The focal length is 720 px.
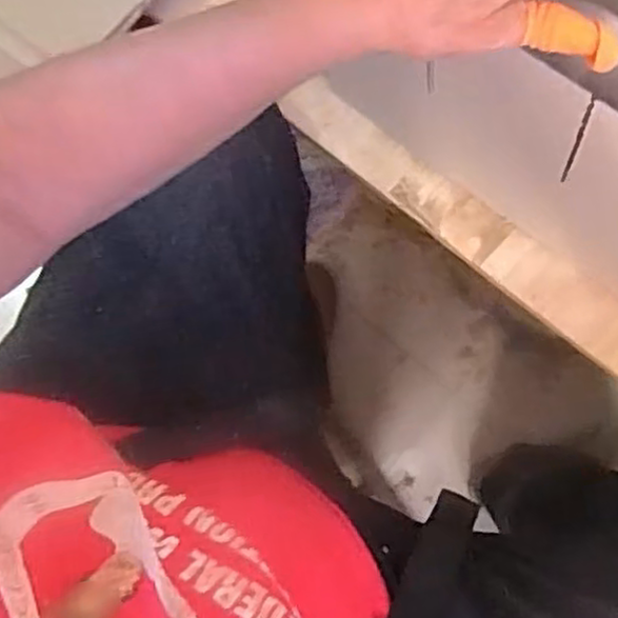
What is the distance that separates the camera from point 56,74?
36.8 centimetres

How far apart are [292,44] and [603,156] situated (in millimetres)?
188

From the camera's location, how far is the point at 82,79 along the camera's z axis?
0.36 metres

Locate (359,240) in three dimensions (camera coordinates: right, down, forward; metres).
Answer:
(0.073, -0.089, 0.958)

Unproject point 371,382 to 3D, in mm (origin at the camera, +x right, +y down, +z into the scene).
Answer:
(81, 90, 889)

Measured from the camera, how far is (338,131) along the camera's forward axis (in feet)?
1.99

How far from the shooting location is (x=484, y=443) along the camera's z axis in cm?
83.3

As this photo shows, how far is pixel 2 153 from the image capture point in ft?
1.20

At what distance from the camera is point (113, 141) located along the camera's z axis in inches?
14.45

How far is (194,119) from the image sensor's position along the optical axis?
1.199 ft

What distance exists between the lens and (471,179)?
56.9cm

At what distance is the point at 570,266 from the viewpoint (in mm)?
525

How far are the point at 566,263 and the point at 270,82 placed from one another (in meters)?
0.28

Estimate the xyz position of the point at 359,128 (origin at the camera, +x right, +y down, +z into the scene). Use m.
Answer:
(0.046, -0.148, 0.604)
